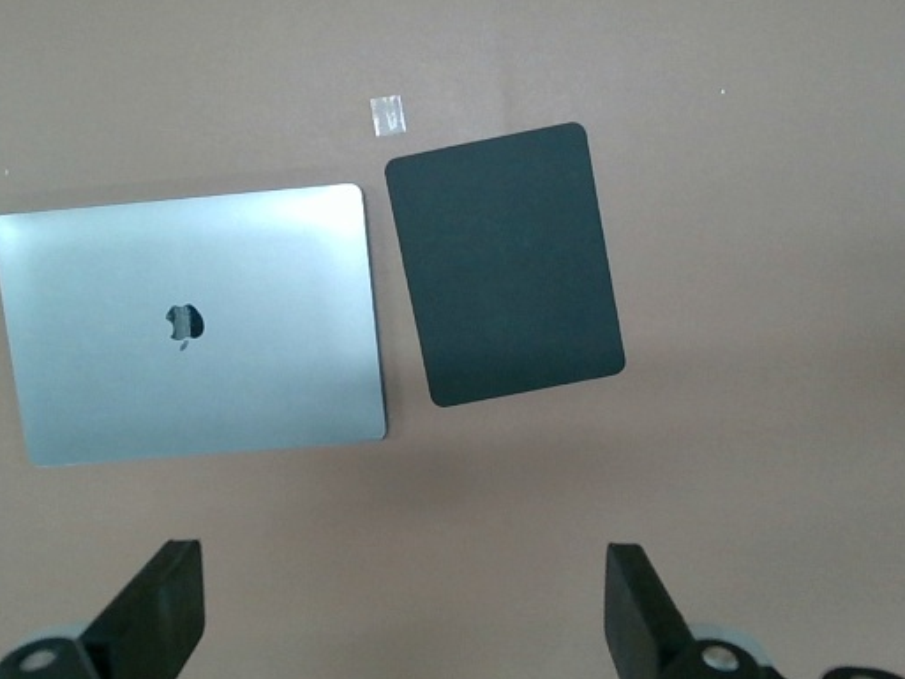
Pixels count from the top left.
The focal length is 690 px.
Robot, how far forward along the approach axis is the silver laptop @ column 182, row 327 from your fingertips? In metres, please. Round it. It's 0.39 metres.
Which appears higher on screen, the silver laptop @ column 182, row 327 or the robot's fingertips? In the image, the silver laptop @ column 182, row 327 appears higher than the robot's fingertips.
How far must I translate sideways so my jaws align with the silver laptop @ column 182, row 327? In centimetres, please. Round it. Approximately 21 centimetres left.
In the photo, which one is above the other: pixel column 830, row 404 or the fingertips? Pixel column 830, row 404 appears above the fingertips in the photo.
